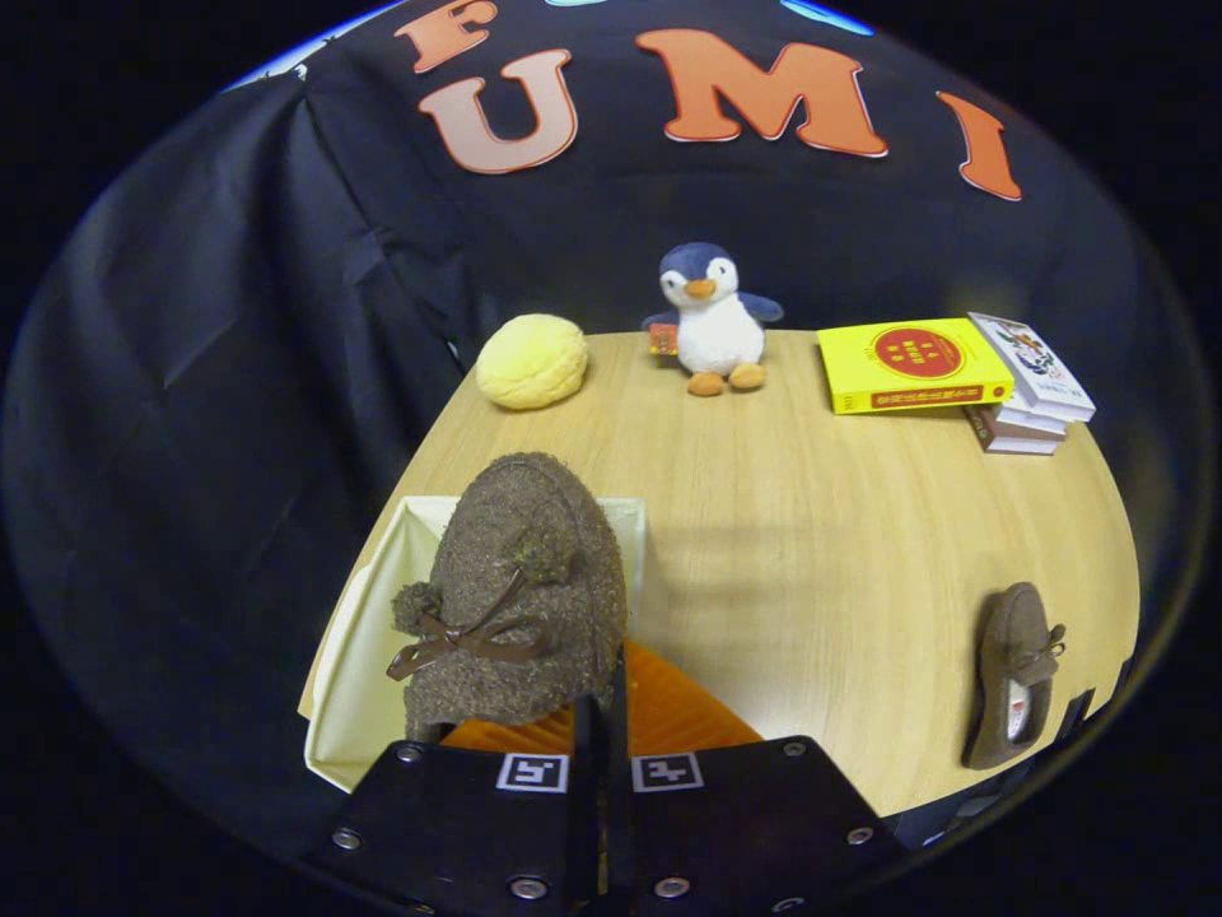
**Question:** If the penguin toy and the round yellow plush bun traded places, would the round yellow plush bun then be on the left or right of the penguin toy in the photo?
**Answer:** right

**Question:** To shift a zoomed-in viewing window from the round yellow plush bun over to the penguin toy, would the window move left or right?
**Answer:** right

